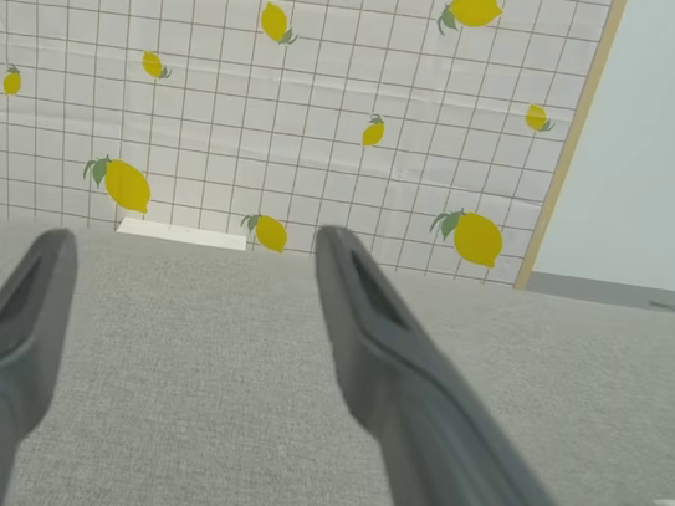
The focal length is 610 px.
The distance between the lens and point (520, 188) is 43in.
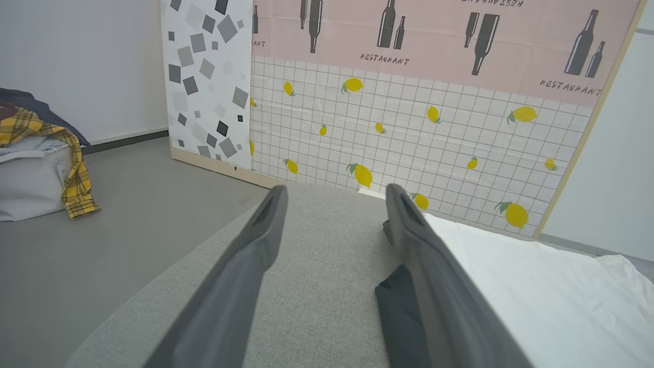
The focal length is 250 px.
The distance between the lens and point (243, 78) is 45in.
